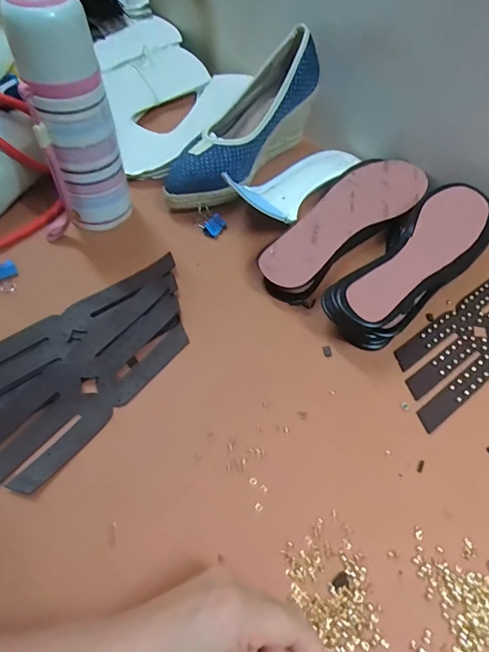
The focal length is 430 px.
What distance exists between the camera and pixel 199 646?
21.8cm

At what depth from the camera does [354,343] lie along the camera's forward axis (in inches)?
15.46

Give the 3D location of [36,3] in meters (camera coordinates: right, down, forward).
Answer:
(-0.146, -0.226, 0.302)

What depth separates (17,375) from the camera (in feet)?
1.181

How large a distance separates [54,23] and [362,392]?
371mm

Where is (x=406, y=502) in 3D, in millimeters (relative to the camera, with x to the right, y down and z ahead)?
(120, 131, 319)

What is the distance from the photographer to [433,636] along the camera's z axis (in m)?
0.273

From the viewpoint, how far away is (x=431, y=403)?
1.182ft

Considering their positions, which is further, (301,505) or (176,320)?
(176,320)

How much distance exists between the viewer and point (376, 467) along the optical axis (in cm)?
33.2

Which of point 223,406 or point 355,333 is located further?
point 355,333

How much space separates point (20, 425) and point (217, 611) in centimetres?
20.8

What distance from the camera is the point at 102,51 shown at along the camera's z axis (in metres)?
0.532

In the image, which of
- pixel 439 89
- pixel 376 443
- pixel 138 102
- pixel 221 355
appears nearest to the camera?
pixel 376 443

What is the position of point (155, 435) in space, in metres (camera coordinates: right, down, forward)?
(-0.068, 0.084, 0.337)

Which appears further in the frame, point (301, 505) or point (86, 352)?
point (86, 352)

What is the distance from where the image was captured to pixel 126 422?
34.4 centimetres

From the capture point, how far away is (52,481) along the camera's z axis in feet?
1.048

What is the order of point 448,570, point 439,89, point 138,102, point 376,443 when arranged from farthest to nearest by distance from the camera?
point 138,102
point 439,89
point 376,443
point 448,570

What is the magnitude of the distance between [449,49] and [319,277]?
302 millimetres

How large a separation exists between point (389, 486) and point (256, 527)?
0.342 ft

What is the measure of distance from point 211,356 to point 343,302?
12.3 cm

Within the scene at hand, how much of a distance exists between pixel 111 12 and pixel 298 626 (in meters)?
0.715
